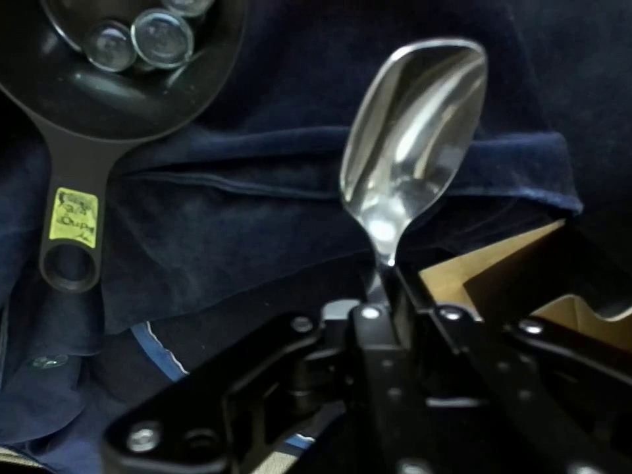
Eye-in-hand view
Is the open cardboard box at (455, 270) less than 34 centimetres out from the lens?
Yes
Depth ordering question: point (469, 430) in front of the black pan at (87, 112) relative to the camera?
Yes
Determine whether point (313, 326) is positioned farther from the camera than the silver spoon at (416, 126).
No
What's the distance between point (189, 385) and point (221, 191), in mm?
They're about 96 millimetres apart.
